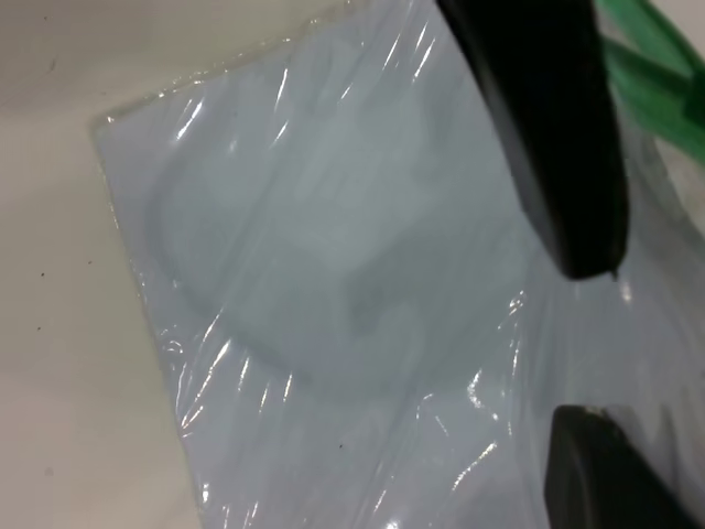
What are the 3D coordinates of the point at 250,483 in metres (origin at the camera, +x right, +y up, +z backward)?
(-0.037, -0.082, -0.260)

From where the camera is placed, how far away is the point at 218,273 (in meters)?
0.30

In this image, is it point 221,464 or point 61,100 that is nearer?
point 221,464

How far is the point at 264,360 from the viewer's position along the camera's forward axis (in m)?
0.28

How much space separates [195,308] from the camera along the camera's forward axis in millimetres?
293

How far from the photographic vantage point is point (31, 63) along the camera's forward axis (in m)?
0.36

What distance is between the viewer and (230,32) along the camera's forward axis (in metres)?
0.34

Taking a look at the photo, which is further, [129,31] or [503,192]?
[129,31]

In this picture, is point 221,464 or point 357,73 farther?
point 357,73

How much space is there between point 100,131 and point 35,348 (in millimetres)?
112

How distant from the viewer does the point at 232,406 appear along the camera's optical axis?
27.4 centimetres

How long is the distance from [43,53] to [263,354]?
21.6 centimetres

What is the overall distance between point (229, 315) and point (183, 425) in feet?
0.16

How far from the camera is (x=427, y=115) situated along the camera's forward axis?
30.5 cm

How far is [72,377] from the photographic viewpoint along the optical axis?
0.29m

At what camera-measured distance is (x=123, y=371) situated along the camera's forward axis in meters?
0.29

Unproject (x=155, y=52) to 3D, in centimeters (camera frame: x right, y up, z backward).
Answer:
(-9.8, 11.3, -34.9)

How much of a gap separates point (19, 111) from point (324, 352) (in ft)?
0.70

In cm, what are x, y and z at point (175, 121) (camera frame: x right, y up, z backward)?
(-8.4, 7.3, -33.1)

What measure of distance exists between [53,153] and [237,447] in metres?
0.18

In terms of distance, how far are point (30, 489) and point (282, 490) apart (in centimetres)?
10.6
